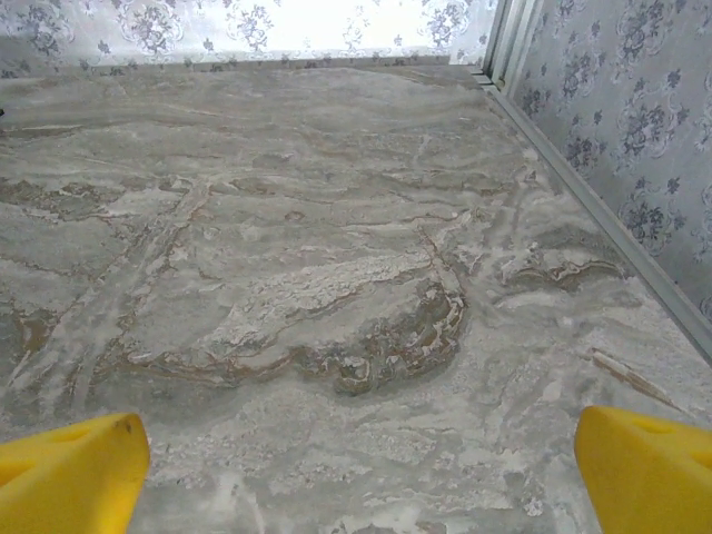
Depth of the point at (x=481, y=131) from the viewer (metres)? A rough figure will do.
0.43 metres
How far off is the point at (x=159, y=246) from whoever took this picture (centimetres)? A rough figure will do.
30 centimetres
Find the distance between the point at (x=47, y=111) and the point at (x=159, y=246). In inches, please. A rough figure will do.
10 inches
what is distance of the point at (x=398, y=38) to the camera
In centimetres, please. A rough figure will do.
55 centimetres
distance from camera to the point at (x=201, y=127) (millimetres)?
412 millimetres
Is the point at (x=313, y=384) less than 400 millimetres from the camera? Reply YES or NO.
YES
